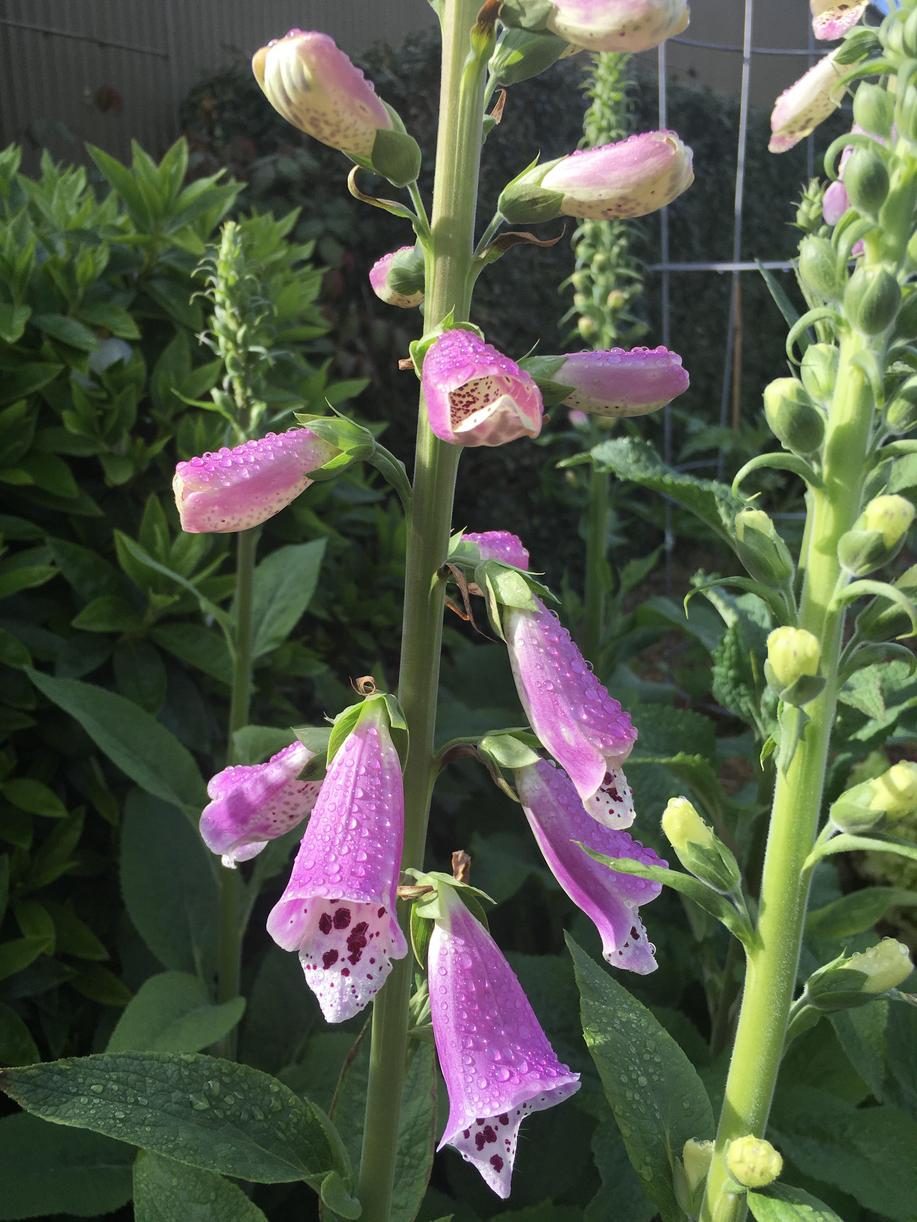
Work out how long the drooping flower bell at (349, 874) is. Give it in m. -> 0.049
Find the distance between the drooping flower bell at (349, 874) and the camera. Give it in m. -> 0.194
How long is the unopened flower bud at (700, 847) in reality in m? -> 0.019
Looking at the picture, what's the actual width of the unopened flower bud at (700, 847) in m? -> 0.007
Please report the distance between the lens and the unopened flower bud at (700, 847). Give it in m. -> 0.222
